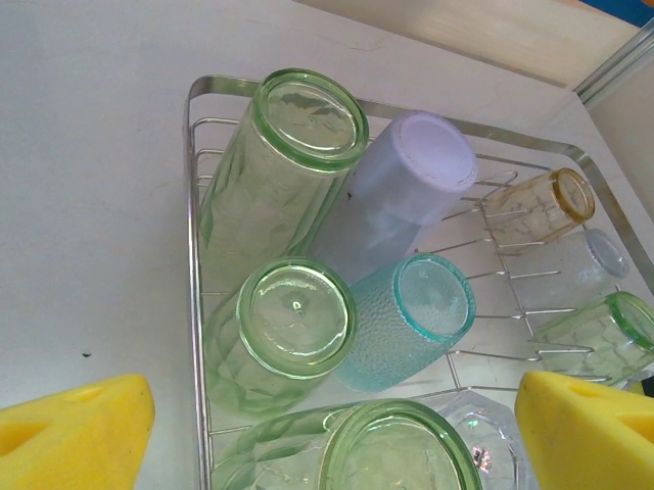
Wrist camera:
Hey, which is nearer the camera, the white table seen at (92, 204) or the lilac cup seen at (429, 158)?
Looks like the lilac cup.
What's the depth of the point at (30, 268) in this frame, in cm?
Maybe 25.9cm.
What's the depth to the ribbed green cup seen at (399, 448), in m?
Depth: 0.134m.
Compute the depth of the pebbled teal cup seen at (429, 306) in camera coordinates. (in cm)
It's 21.9cm away.
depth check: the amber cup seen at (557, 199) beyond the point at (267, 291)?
Yes.
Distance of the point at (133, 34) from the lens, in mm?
The depth is 393mm.
